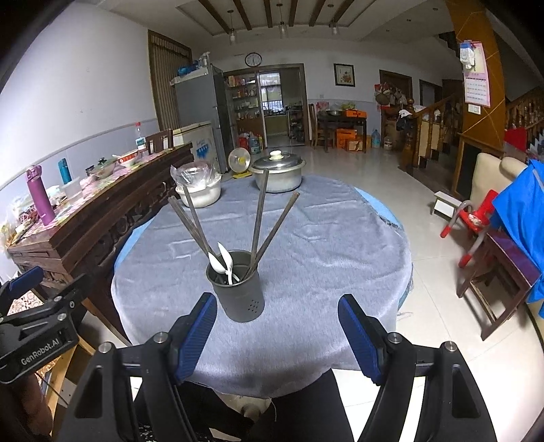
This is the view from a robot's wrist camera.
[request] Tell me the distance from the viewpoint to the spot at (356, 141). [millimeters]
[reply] around 3779 mm
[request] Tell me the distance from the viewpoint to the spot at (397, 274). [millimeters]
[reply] around 383 mm
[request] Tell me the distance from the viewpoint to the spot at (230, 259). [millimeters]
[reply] around 303 mm
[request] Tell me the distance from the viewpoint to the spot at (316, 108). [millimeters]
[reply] around 3891 mm
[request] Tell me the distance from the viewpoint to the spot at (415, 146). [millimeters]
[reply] around 2442 mm
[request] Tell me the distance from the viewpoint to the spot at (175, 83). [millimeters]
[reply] around 2214 mm
